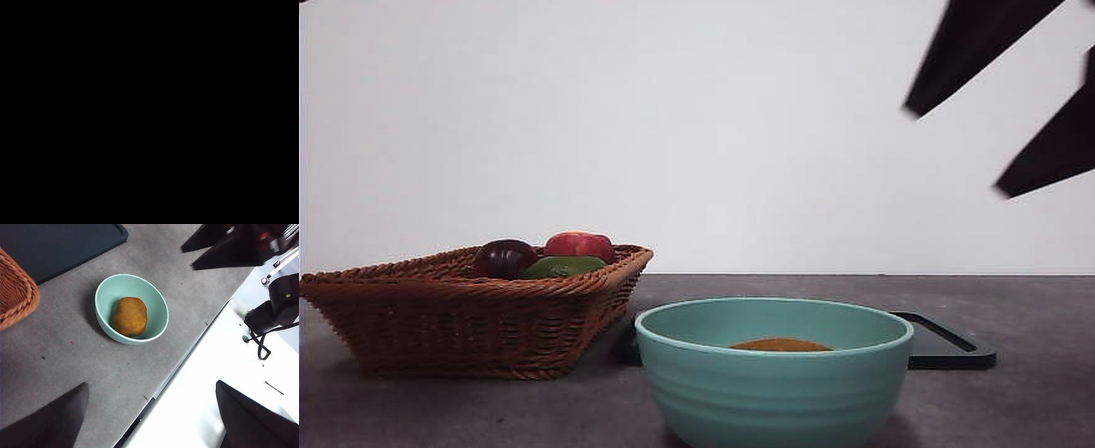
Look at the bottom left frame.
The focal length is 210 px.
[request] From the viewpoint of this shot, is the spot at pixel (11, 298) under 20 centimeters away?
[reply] No.
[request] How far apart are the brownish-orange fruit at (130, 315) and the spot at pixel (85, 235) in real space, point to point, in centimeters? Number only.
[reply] 20.6
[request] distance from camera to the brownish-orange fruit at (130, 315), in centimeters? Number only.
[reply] 33.2
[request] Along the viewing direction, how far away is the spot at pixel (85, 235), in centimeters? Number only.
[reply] 41.4
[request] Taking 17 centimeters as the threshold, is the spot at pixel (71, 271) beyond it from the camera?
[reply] Yes.
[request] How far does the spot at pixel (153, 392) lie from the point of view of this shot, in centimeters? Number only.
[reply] 34.1
